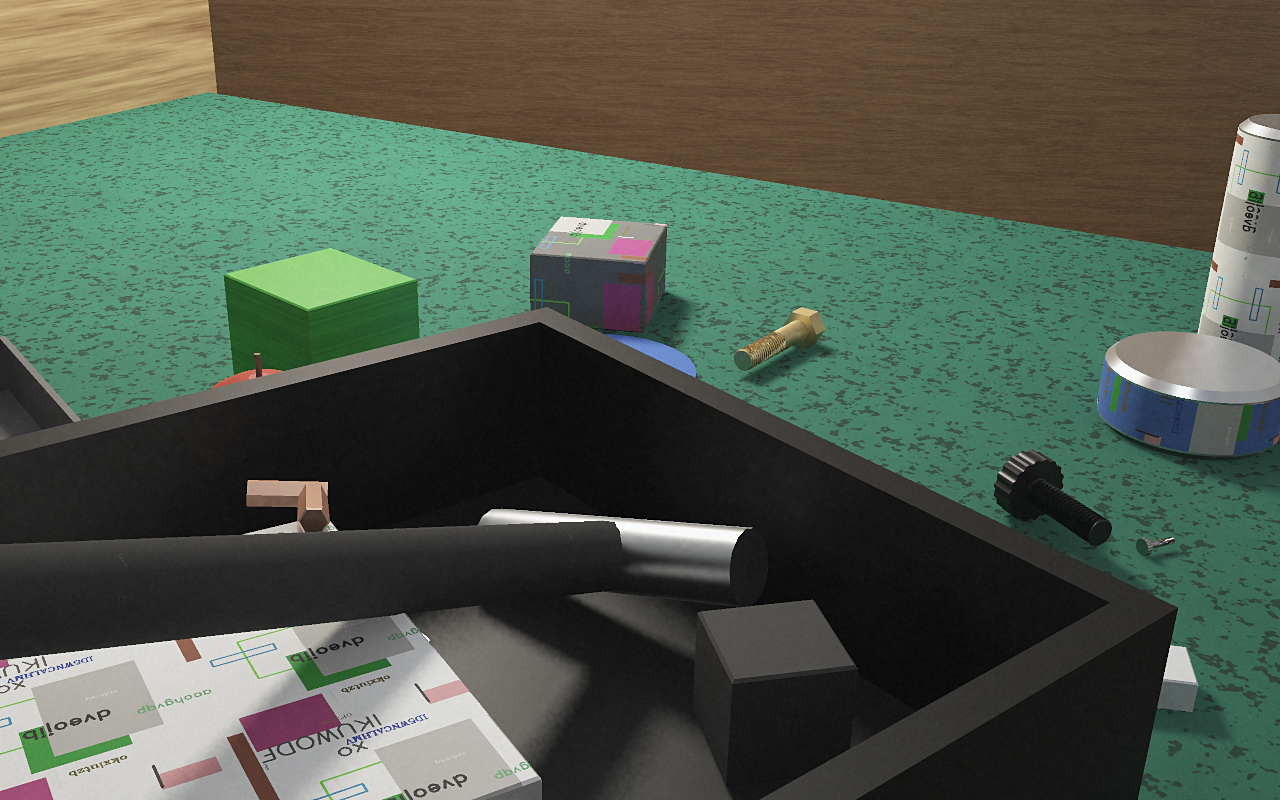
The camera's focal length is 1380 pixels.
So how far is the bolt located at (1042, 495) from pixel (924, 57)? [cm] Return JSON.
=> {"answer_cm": 247.4}
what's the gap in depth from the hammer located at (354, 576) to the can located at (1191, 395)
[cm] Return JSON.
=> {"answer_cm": 26.1}
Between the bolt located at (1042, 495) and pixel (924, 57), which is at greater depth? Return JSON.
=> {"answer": "pixel (924, 57)"}
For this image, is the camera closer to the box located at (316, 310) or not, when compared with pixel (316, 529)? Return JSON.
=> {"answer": false}
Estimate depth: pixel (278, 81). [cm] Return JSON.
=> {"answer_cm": 294.1}
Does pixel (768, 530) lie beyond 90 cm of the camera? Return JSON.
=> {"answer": false}
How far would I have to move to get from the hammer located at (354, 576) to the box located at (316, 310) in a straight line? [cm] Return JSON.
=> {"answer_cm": 29.2}
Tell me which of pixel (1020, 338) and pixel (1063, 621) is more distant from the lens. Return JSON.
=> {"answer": "pixel (1020, 338)"}
